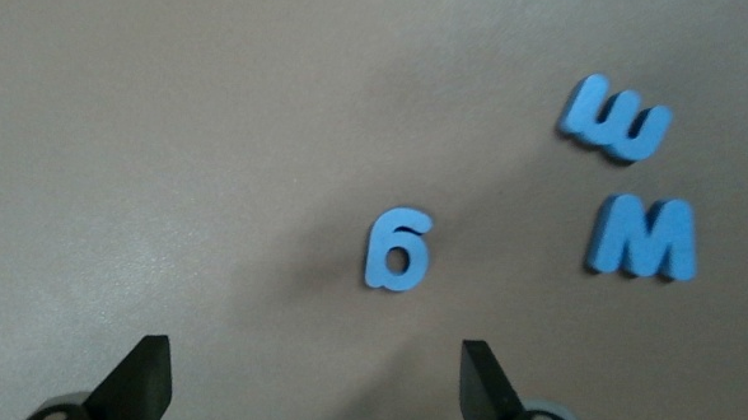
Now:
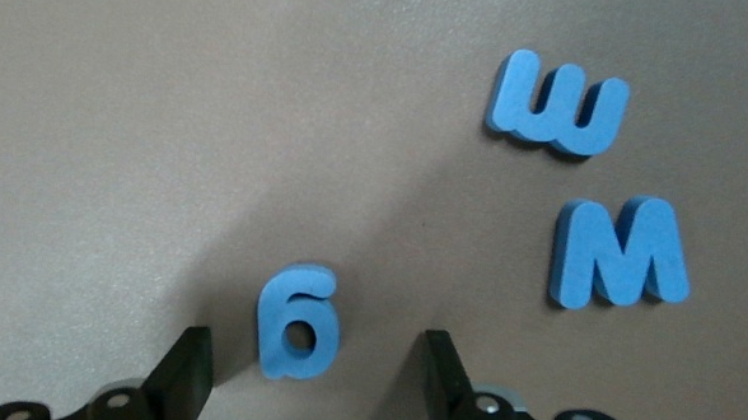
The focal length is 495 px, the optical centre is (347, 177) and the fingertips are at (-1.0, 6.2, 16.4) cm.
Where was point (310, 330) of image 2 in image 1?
[407, 256]
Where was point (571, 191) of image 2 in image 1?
[616, 185]
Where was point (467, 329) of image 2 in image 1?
[520, 278]
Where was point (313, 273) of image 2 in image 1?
[416, 213]
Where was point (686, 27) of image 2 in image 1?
[721, 77]
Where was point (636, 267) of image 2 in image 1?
[657, 249]
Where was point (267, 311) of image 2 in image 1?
[378, 235]
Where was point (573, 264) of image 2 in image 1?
[609, 239]
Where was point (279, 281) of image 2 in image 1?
[389, 216]
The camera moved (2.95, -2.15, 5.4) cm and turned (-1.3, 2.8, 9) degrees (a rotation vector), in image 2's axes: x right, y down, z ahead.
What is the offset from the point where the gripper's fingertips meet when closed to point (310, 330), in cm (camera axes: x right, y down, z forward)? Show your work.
Match in image 1: (407, 256)
Lens distortion: small
Without the rotation = (407, 256) rotated by (1.3, -2.8, -9) degrees = (393, 236)
Shift in y = 236 - 330 = -94 px
Pixels from centre = 236 - 177 = 59 px
Depth = (focal length × move down - pixels from centre × move ahead) / shift = (495 × (-2.15) - 59 × 5.4) / (-94) = (-1064.25 - 318.6) / (-94) = -1382.85 / (-94) = 14.7 cm
Right of the camera = (x - centre x) × depth / focal length = (310 - 347) × 14.7 / 495 = -1.1 cm
Down from the camera = (y - centre y) × depth / focal length = (330 - 177) × 14.7 / 495 = 4.5 cm
From the fingertips = (right, down, depth) - fingertips = (-1.1, 4.5, 14.7) - (-1.0, 6.2, 16.4) = (-0.1, -1.7, -1.7) cm
Would closing now pinch that exact spot? maybe
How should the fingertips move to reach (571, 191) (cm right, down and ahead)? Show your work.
Match in image 1: (616, 185)
Lens distortion: small
Without the rotation = (616, 185) rotated by (1.3, -2.8, -9) degrees = (583, 134)
Shift in y = 134 - 191 = -57 px
Pixels from centre = 134 - 177 = -43 px
Depth = (focal length × move down - pixels from centre × move ahead) / shift = (495 × (-2.15) - (-43) × 5.4) / (-57) = (-1064.25 - (-232.2)) / (-57) = -832.05 / (-57) = 14.6 cm
Right of the camera = (x - centre x) × depth / focal length = (571 - 347) × 14.6 / 495 = 6.6 cm
Down from the camera = (y - centre y) × depth / focal length = (191 - 177) × 14.6 / 495 = 0.4 cm
From the fingertips = (right, down, depth) - fingertips = (6.6, 0.4, 14.6) - (-1.0, 6.2, 16.4) = (7.6, -5.8, -1.8) cm
Would closing now pinch that exact spot? no
